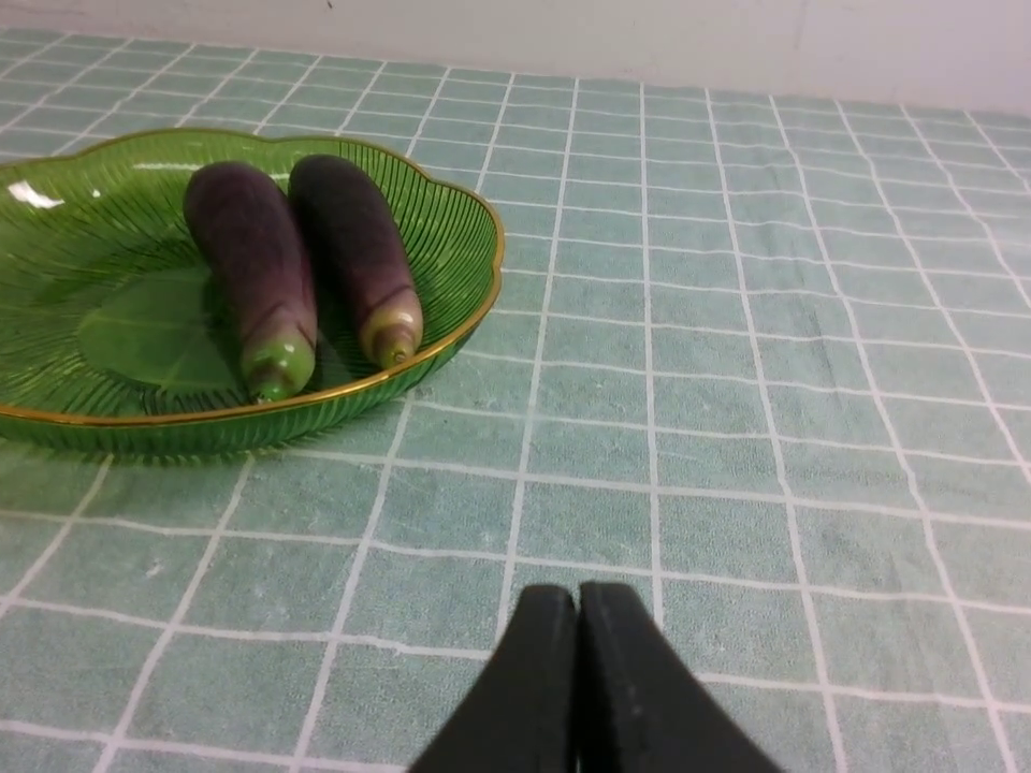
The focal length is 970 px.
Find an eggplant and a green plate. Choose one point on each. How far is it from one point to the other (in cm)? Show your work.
Eggplant: at (241, 223), depth ≈ 41.5 cm
Green plate: at (35, 309), depth ≈ 42.4 cm
Gap in the image plane ≈ 9.8 cm
Depth gap = 42.4 − 41.5 = 0.9 cm
Straight-line distance = √(gap in the image plane² + depth gap²) = √(9.8² + 0.9²) = 9.8 cm
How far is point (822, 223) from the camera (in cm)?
55.9
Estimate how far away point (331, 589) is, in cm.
30.6
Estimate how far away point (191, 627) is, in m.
0.291
